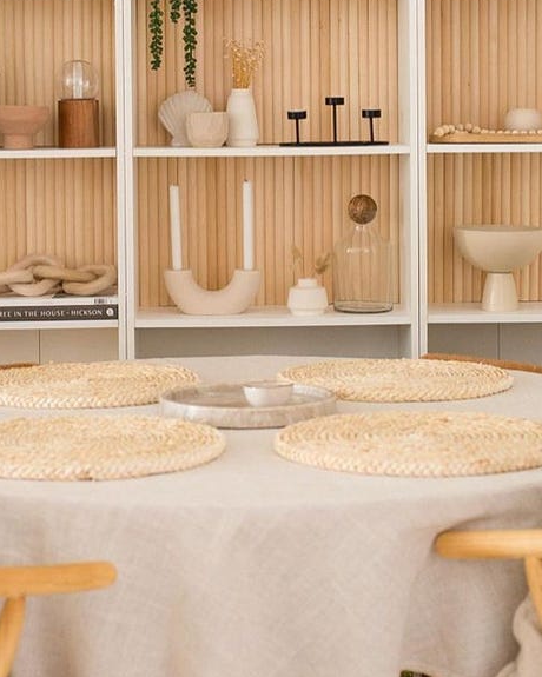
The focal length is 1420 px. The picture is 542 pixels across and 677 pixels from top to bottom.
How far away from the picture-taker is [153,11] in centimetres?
358

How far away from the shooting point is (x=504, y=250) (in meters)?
3.69

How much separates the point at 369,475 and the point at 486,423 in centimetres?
34

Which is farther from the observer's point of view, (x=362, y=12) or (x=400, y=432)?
(x=362, y=12)

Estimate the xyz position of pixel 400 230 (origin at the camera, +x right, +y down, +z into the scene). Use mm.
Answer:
(354, -297, 3878)

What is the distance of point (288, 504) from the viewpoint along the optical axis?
1703mm

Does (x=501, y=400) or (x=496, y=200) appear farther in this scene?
(x=496, y=200)

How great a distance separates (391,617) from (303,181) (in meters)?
2.33

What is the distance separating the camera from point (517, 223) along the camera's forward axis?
394 centimetres

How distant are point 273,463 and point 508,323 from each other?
82.6 inches

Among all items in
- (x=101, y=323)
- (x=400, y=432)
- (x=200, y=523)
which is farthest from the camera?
(x=101, y=323)

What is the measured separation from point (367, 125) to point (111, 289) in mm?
842

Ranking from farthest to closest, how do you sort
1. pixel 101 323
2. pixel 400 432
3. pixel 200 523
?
pixel 101 323 > pixel 400 432 > pixel 200 523

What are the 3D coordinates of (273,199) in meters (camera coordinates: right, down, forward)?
(0.01, -0.39, 3.94)

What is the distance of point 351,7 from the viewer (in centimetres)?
387

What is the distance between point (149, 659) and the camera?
1.74 m

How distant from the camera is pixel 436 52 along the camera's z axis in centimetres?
388

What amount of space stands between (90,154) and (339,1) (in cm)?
83

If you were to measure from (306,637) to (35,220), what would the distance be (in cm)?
238

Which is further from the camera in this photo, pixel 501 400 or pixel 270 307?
pixel 270 307

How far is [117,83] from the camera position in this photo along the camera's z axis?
11.8 ft

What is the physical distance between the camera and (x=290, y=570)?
1722mm

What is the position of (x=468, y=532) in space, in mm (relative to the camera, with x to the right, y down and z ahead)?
(233, 228, 1705)
